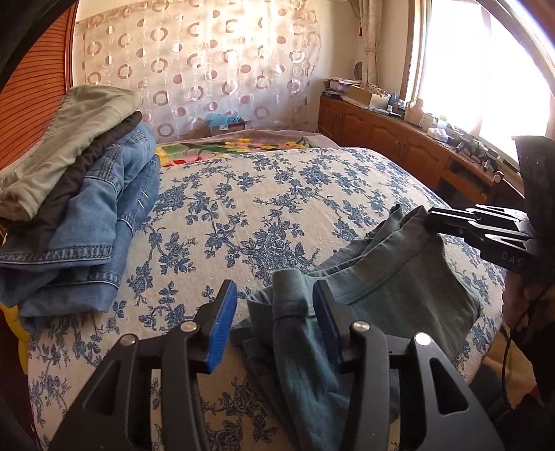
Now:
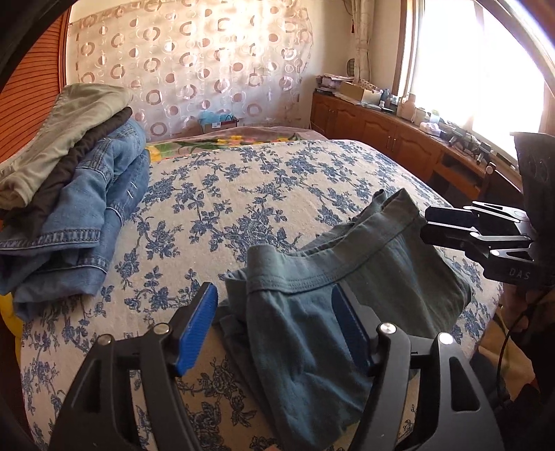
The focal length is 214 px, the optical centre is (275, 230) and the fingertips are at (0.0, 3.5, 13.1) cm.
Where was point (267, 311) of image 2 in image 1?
[293, 336]
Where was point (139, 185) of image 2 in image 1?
[150, 193]
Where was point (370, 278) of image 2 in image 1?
[389, 297]
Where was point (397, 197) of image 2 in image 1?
[416, 215]
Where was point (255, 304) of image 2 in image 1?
[281, 330]
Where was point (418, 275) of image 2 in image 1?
[433, 294]
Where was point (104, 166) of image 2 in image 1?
[114, 176]
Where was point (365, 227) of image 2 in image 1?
[385, 246]
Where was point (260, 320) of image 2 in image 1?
[286, 345]
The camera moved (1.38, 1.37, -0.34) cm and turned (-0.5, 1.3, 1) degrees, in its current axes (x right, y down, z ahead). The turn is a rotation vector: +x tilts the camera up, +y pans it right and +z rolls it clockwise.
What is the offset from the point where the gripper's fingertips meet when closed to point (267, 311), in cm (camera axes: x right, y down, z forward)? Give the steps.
In image 1: (293, 336)
Lens distortion: too large to triangulate
Estimated depth ≈ 11.4 cm
Right of the camera ≈ -0.4 cm
Down from the camera ≈ 4.5 cm
From the fingertips = (right, down, depth) - fingertips = (-0.4, 4.5, 11.4) - (0.0, 3.5, 13.1) = (-0.4, 1.0, -1.7) cm
Would closing now pinch that exact spot? yes
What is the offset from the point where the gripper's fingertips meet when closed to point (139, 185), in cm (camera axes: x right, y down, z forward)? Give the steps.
In image 1: (150, 193)
Lens distortion: too large to triangulate
Estimated depth ≈ 24.5 cm
Right of the camera ≈ -18.6 cm
Down from the camera ≈ -6.2 cm
From the fingertips = (right, down, depth) - fingertips = (-18.6, -6.2, 24.5) - (0.0, 3.5, 13.1) = (-18.6, -9.7, 11.4) cm
Would closing now pinch that exact spot? no
